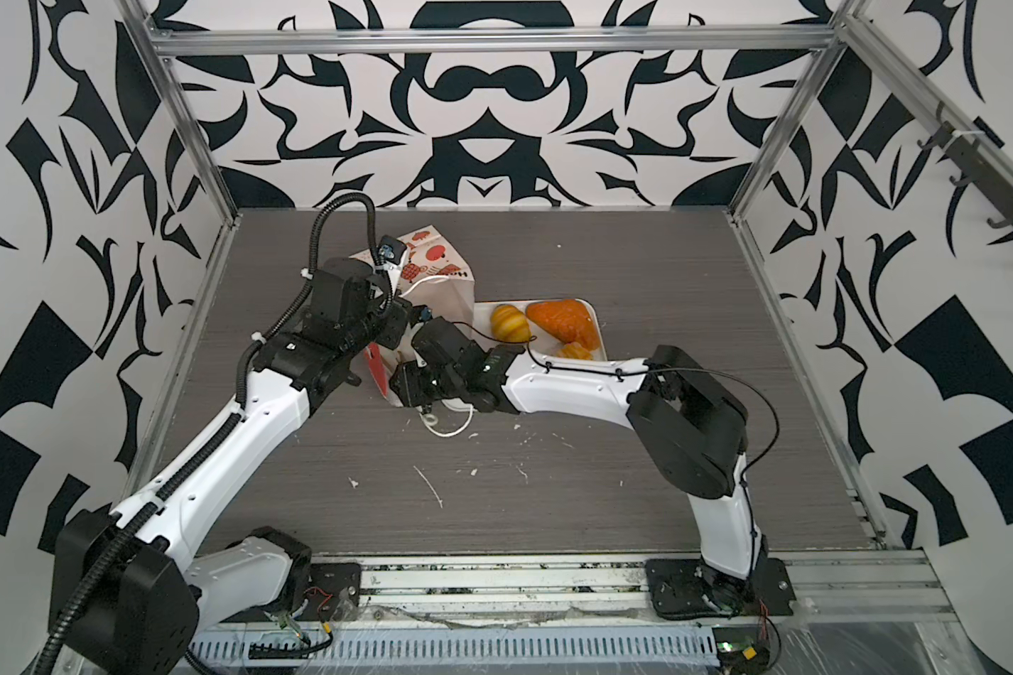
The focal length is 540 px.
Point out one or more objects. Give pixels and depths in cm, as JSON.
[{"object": "small circuit board", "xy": [739, 649], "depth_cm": 71.5}, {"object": "aluminium cage frame", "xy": [847, 38], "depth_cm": 90.2}, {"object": "white slotted cable duct", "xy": [648, 646], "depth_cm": 71.3}]
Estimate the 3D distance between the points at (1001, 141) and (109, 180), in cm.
126.3
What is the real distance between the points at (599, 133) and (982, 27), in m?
0.581
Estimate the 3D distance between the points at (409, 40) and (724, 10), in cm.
55.1
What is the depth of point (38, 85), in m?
0.713
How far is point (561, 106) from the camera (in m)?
1.083
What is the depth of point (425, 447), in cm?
88.7
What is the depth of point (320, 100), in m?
1.065
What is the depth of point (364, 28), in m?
0.953
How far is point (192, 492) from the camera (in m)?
0.440
